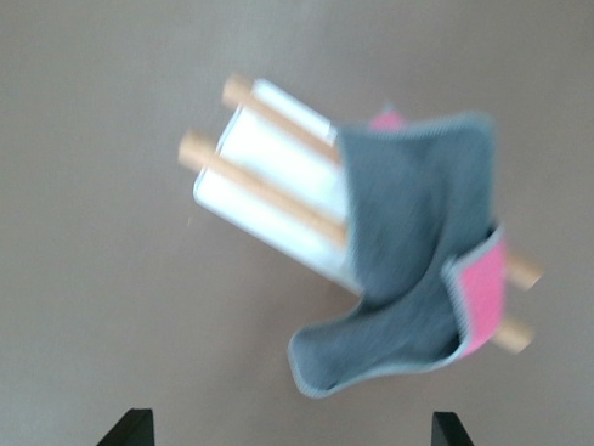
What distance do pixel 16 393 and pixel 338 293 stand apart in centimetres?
27.9

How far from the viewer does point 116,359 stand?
0.40 metres

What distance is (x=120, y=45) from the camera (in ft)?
1.21

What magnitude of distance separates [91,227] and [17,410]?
0.550 ft

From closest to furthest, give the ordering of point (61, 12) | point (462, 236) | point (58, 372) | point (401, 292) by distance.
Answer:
1. point (462, 236)
2. point (401, 292)
3. point (61, 12)
4. point (58, 372)

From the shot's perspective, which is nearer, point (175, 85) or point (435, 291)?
point (435, 291)

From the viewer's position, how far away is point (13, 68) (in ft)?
1.21

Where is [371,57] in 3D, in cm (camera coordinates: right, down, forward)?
(6.0, -13.2, 37.9)

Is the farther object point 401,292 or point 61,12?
point 61,12

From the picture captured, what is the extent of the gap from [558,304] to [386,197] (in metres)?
0.25

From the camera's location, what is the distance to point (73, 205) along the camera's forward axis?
381 millimetres

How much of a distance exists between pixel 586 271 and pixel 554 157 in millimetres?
109

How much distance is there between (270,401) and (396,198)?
234 mm

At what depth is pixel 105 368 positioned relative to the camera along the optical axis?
396 millimetres

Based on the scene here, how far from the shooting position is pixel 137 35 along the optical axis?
370 mm

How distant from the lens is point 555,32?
0.38m

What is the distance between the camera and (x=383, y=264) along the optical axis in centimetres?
27.4

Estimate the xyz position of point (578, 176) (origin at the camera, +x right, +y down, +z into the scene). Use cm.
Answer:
(24.7, -4.1, 39.8)

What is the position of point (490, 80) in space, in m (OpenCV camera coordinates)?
(0.161, -0.118, 0.386)

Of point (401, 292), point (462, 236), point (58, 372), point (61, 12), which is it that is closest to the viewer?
point (462, 236)

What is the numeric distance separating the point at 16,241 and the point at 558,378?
1.591ft

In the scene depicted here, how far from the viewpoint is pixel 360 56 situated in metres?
0.38

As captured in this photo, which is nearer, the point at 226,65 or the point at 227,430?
the point at 226,65
